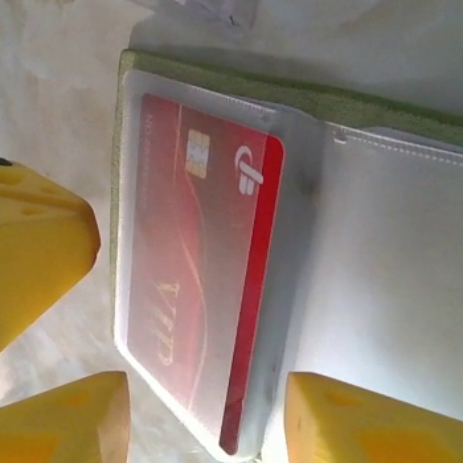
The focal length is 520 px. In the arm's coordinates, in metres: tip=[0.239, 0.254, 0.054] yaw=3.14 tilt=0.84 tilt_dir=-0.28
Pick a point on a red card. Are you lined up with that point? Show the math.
Red card: at (205, 236)
Where the gripper would land if lowered vertically: (313, 337)
Gap right in the picture ≈ -0.030 m
Gap up in the picture ≈ 0.017 m
Picture right, in the arm's axes = (cos(yaw), sin(yaw)) = (cos(3.14), sin(3.14)) = (-1.000, 0.002)
Picture up, in the arm's axes = (-sin(yaw), cos(yaw)) = (-0.002, -1.000)
Move = gap right × picture right + gap up × picture up = -0.030 × (-1.000, 0.002) + 0.017 × (-0.002, -1.000) = (0.030, -0.017) m
Target = tip + move = (0.239, 0.254) + (0.030, -0.017) = (0.269, 0.237) m
Distance to move = √(0.030² + (-0.017)²) = 0.034 m
Lined up (within 0.02 m)? 0.034 ≥ 0.02, so no
